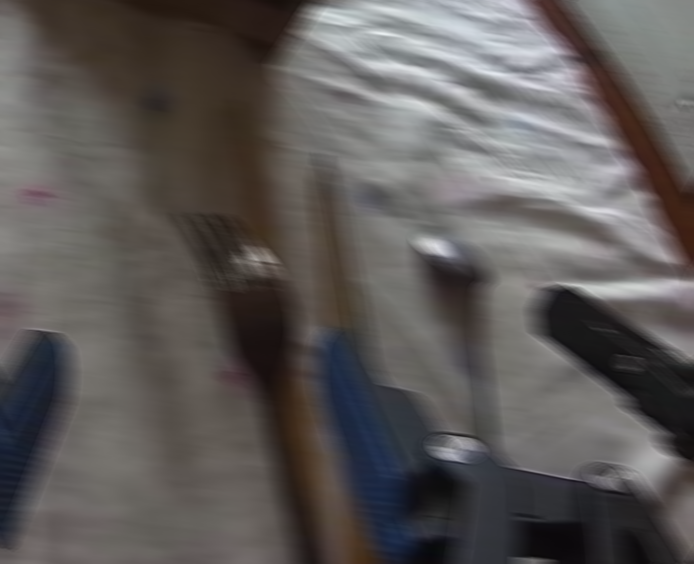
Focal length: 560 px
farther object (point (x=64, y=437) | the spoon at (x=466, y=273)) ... The spoon at (x=466, y=273).
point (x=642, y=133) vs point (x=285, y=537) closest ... Point (x=285, y=537).
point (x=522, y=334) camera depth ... 25.3 cm.
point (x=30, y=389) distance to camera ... 8.8 cm.
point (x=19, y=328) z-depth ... 12.9 cm.
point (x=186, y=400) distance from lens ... 15.0 cm.
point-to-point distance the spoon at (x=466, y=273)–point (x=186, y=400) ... 13.4 cm.
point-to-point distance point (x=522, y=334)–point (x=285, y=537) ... 14.9 cm.
